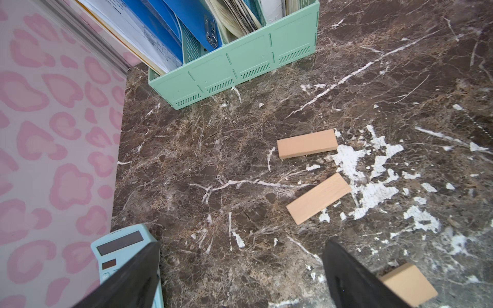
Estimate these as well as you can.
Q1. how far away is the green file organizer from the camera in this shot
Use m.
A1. 0.312

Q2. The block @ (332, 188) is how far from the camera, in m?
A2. 0.246

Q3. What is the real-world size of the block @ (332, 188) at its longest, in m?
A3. 0.089

